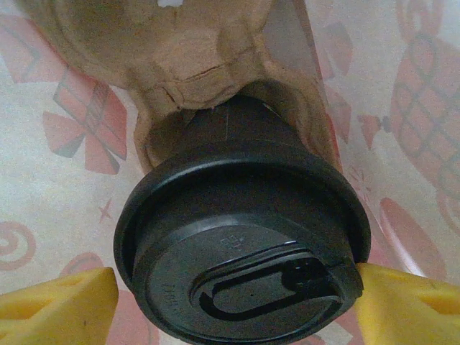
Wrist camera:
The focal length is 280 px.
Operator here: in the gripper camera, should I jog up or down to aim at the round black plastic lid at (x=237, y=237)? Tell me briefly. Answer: Up, toward the round black plastic lid at (x=237, y=237).
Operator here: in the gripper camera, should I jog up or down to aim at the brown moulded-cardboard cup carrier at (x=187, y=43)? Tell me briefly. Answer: Up, toward the brown moulded-cardboard cup carrier at (x=187, y=43).
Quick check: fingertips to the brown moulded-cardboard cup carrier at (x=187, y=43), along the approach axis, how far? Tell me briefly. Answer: Something like 2.6 inches.
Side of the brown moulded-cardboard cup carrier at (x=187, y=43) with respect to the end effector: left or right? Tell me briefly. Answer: From what I can see, left.
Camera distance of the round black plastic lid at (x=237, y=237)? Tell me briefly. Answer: Roughly 2.8 inches.
